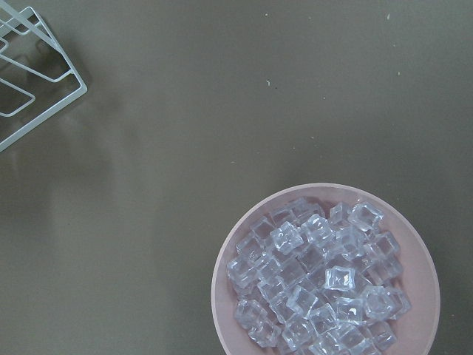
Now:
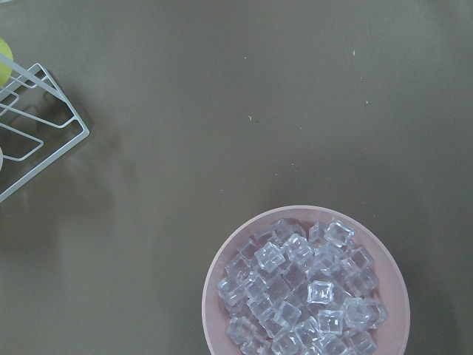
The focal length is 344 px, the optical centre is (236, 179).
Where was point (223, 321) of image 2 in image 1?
[231, 303]
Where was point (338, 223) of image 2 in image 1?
[365, 205]
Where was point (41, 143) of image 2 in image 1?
[32, 97]
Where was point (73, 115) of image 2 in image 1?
[69, 68]
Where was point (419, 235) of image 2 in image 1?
[444, 222]
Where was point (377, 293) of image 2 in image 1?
[399, 282]
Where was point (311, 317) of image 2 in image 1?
[327, 304]
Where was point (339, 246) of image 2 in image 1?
[364, 230]
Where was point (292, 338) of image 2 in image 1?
[305, 325]
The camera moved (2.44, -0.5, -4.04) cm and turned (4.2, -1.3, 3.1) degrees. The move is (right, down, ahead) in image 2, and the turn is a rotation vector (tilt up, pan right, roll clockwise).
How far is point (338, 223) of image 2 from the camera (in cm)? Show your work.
Same point in image 1: (365, 205)
Lens distortion: small
With the camera's turn undone = (365, 205) rotated by (-4.2, 1.3, -3.1) degrees = (377, 224)
Shift in x = 377 - 338 = 39 px
Pixels from centre = 377 - 236 = 141 px
Depth = (focal length × move right - pixels from centre × move ahead) / shift = (344 × 2.44 - 141 × (-4.04)) / 39 = (839.36 - (-569.64)) / 39 = 1409 / 39 = 36.1 cm
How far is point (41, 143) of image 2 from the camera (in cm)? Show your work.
Same point in image 1: (32, 97)
Lens distortion: small
With the camera's turn undone = (32, 97) rotated by (-4.2, 1.3, -3.1) degrees = (42, 135)
Shift in y = 135 - 143 = -8 px, too small to triangulate
Depth by eye ≈ 47.4 cm
